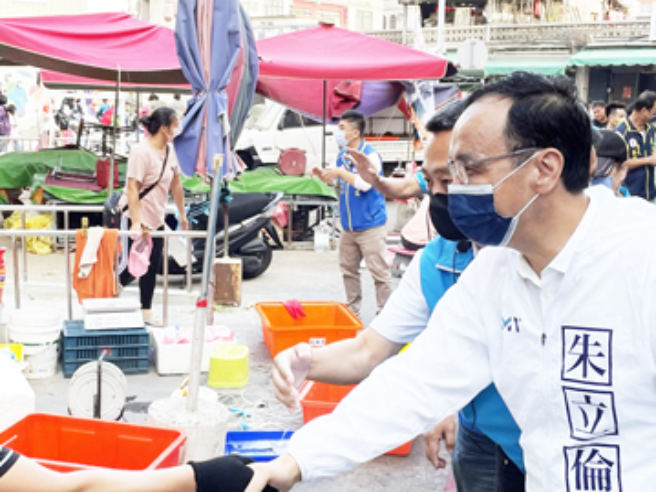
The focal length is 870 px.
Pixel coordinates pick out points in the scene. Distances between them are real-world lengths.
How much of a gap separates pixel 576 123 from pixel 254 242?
9149mm

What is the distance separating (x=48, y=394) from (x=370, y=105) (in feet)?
30.5

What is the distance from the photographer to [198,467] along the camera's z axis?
7.36ft

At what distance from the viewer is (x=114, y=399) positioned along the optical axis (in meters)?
5.57

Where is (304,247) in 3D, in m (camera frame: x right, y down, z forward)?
(-0.37, 0.03, 13.57)

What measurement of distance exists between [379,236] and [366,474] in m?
3.57

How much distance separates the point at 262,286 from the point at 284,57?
279cm

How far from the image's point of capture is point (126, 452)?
461 cm

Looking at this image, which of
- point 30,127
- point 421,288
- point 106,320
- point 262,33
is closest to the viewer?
point 421,288

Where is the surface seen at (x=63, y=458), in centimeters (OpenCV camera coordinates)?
(-143, 115, 470)

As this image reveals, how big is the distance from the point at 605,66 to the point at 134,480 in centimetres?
3374

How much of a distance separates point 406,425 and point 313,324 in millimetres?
5324

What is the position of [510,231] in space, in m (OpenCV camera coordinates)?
(0.44, -0.03, 2.11)

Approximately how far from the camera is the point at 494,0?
40450 millimetres

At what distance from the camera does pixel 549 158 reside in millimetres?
2050

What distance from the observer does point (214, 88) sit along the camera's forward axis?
6206mm

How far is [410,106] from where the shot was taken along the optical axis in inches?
571

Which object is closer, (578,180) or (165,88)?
(578,180)

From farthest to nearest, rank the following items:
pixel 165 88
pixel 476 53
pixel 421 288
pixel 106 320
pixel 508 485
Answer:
1. pixel 476 53
2. pixel 165 88
3. pixel 106 320
4. pixel 421 288
5. pixel 508 485

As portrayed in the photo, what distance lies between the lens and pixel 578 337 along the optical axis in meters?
1.96

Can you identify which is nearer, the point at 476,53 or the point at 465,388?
the point at 465,388

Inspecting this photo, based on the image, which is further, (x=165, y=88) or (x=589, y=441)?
(x=165, y=88)

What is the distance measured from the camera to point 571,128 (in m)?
2.05
